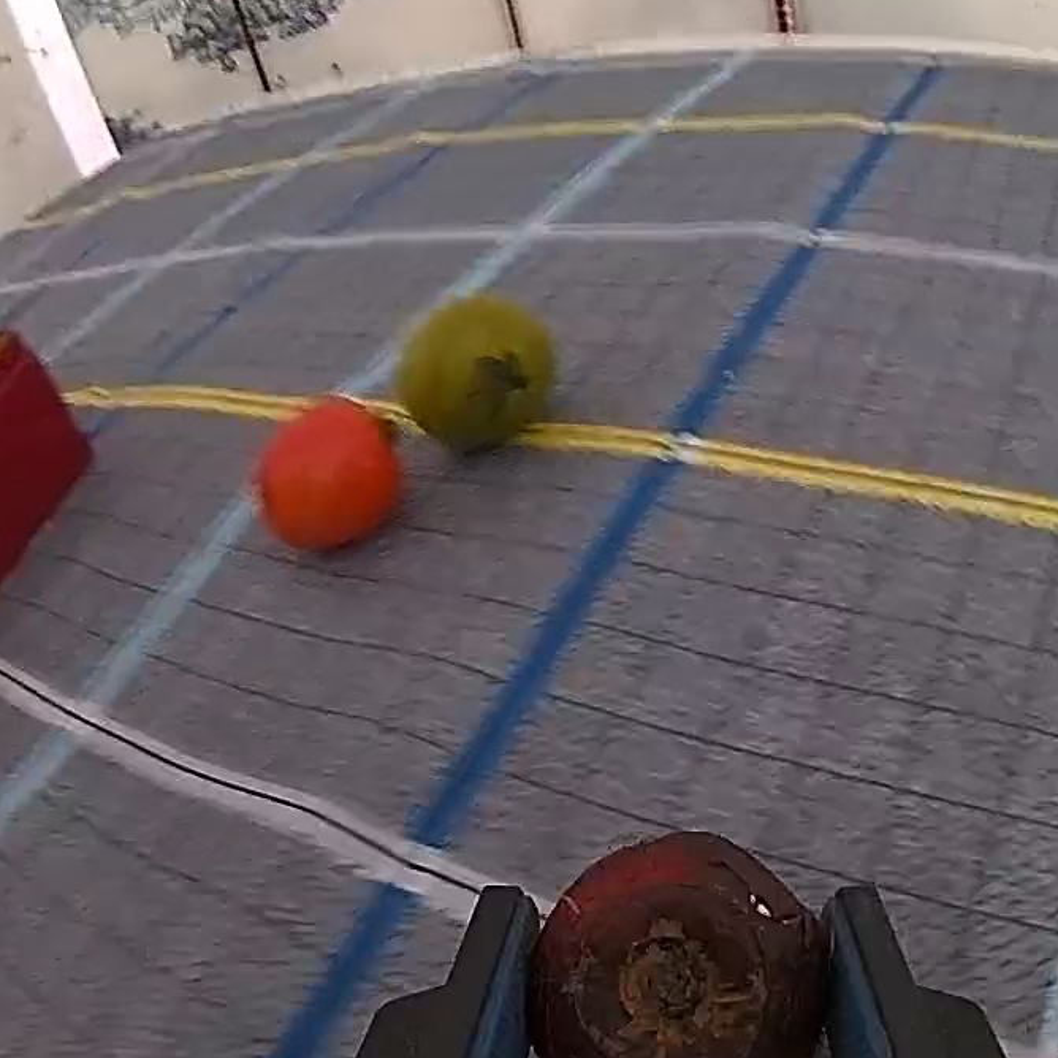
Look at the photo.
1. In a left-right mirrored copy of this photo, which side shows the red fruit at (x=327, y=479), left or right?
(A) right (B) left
A
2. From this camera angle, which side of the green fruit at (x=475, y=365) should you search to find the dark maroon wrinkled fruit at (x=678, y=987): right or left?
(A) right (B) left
A
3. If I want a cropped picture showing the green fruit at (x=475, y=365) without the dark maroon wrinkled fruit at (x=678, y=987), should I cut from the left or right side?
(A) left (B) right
B
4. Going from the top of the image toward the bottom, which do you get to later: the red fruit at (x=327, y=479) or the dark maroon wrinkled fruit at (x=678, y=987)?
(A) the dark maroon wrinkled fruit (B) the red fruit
A
